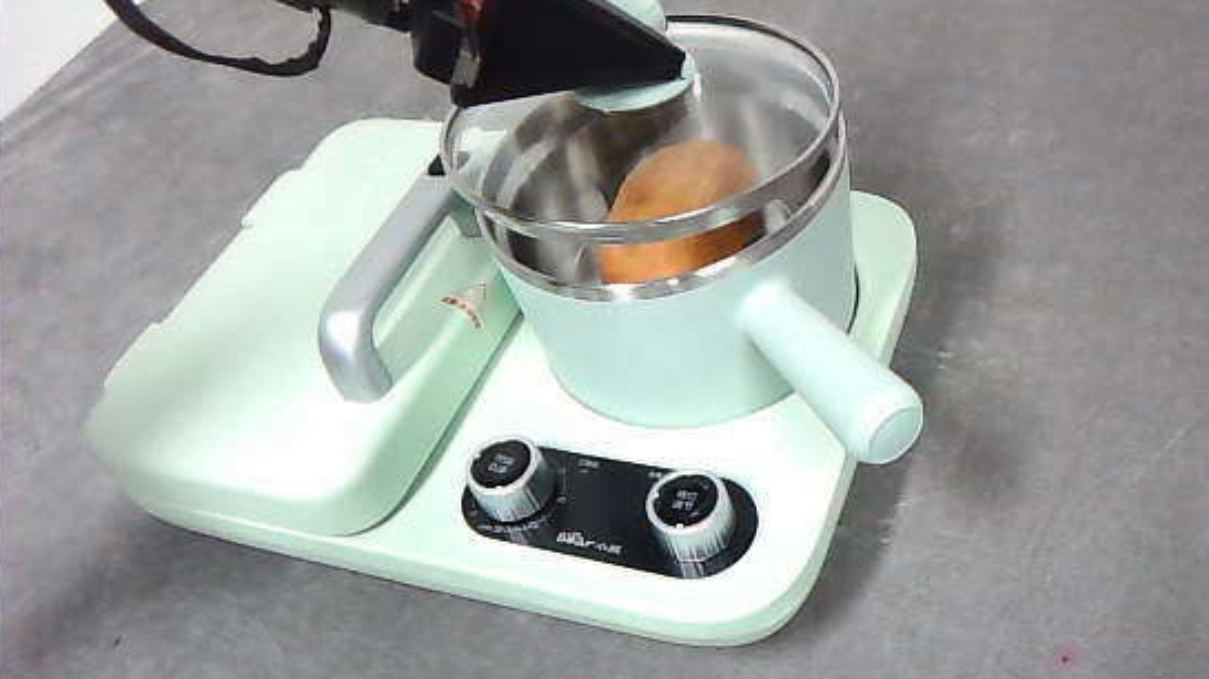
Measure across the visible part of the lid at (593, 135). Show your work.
True size ≈ 15.8 cm
Endpoints: (445, 147), (837, 116)
Size in the image = sqrt((837 - 445)^2 + (147 - 116)^2) = 393 px
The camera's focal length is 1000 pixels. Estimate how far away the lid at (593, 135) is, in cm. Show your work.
Distance = focal length * true size / size in the image = 1000 * 15.8 / 393 = 40.2 cm
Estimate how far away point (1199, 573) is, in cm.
41.3
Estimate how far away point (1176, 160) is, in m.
0.56
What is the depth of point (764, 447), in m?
0.42
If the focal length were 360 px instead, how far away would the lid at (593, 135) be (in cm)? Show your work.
Distance = focal length * true size / size in the image = 360 * 15.8 / 393 = 14.5 cm
